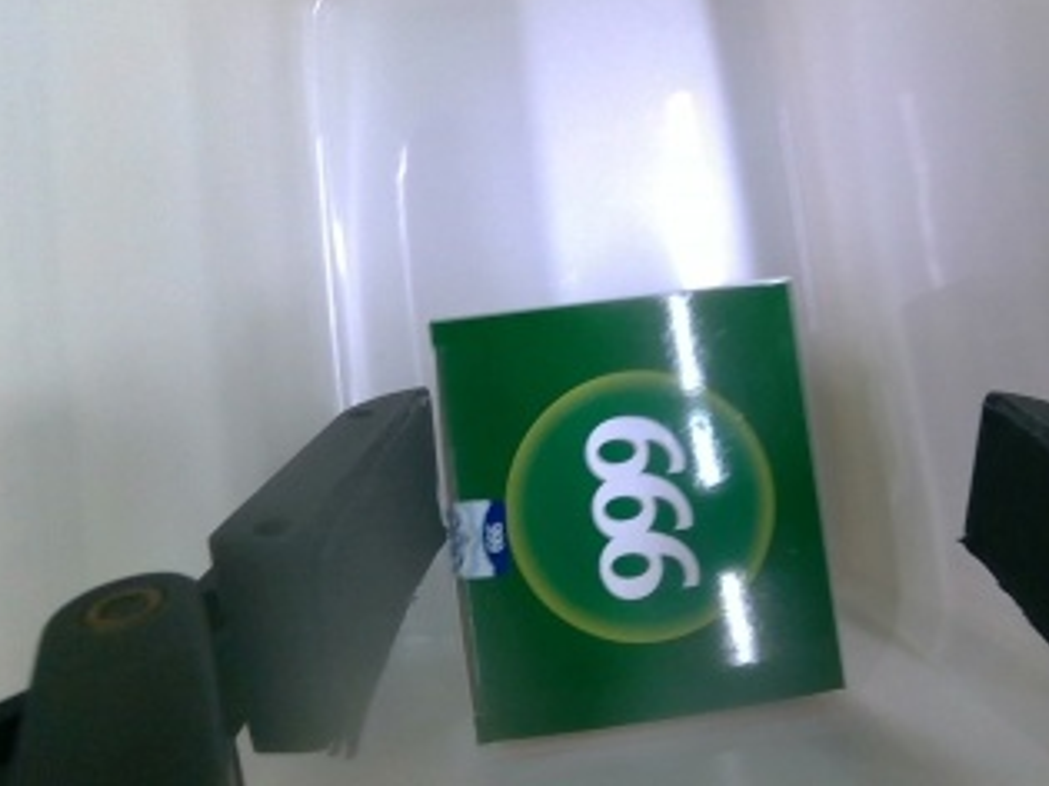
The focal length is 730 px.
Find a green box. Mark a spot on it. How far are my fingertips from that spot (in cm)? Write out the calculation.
Where the fingertips would meet: pixel (694, 441), depth ≈ 11.2 cm
Green box: pixel (637, 514), depth ≈ 14.3 cm
Ahead = object depth − fingertip depth = 14.3 − 11.2 = 3.1 cm
Right of the fingertips ≈ -0.9 cm
Down from the fingertips ≈ 1.7 cm
Straight-line distance = √(ahead² + right² + down²) = √(3.1² + (-0.9)² + 1.7²) = 3.6 cm
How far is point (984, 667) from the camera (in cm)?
22.2
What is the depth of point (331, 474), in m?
0.07
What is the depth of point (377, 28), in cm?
22.8
